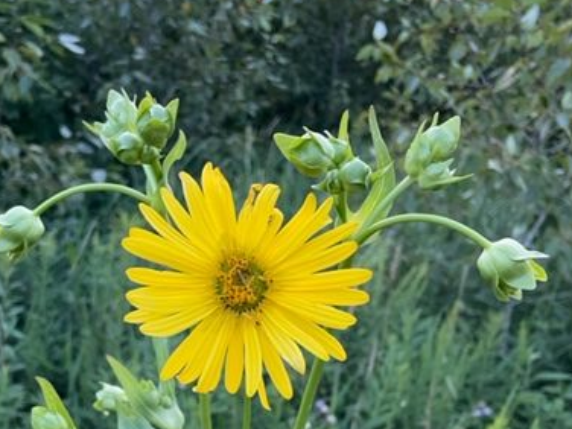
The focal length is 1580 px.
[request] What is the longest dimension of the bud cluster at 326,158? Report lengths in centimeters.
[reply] Around 3.1 cm.
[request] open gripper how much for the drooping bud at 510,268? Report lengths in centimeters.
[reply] Around 1.9 cm.
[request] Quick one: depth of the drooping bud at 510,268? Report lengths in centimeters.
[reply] Around 48.3 cm.
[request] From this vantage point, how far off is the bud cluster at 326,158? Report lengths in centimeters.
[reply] Around 47.5 cm.
